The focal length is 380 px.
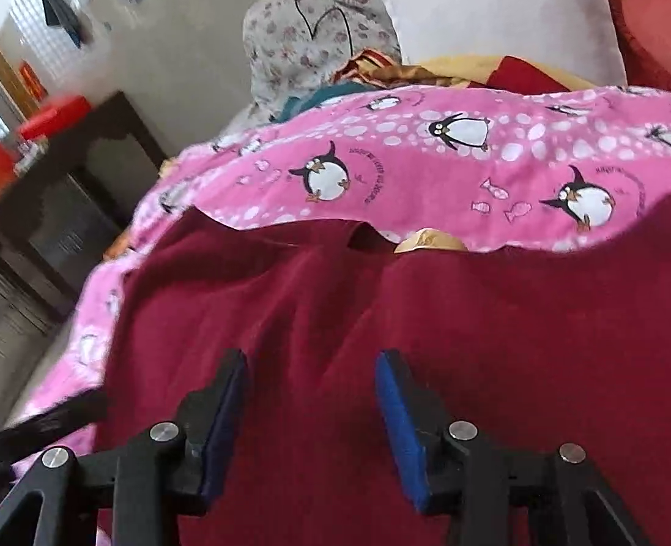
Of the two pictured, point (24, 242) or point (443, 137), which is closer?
point (443, 137)

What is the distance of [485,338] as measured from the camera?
0.462ft

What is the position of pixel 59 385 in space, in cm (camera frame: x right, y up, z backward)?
(-32.0, -13.6, -34.4)

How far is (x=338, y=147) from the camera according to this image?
290mm

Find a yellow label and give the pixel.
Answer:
(429, 243)

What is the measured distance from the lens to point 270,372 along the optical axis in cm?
16.2

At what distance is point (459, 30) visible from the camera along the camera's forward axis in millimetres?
475

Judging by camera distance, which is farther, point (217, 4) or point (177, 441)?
point (217, 4)

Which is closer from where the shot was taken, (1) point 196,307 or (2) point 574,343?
(2) point 574,343

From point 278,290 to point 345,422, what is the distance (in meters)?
0.084

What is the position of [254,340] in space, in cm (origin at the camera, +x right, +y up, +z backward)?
(-3.8, -3.2, -17.4)

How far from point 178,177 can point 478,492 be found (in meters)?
0.548

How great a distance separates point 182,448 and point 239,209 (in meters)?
0.246

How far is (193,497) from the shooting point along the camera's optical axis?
62mm

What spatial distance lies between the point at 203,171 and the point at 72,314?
200.7 cm

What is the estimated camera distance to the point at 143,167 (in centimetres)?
170.9

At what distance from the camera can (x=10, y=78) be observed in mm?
1397

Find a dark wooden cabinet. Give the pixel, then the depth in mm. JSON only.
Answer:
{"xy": [59, 209], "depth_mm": 1896}

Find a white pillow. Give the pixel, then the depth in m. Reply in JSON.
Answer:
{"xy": [505, 7], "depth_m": 0.423}

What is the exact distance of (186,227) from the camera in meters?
0.245
